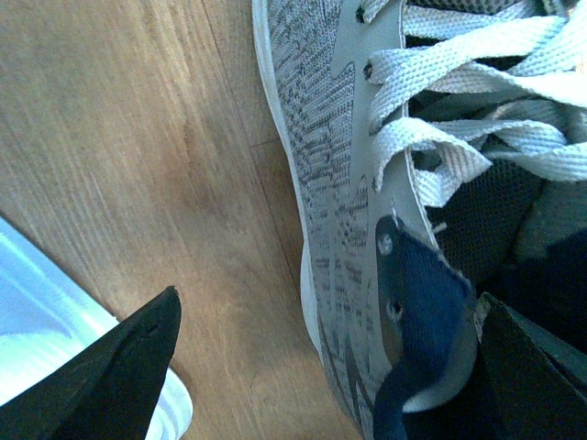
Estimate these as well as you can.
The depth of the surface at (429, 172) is 7.9 cm.
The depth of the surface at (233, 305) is 20.2 cm.
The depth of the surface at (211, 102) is 16.3 cm.
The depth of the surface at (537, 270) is 9.3 cm.
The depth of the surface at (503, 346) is 8.8 cm.
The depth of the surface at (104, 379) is 6.8 cm.
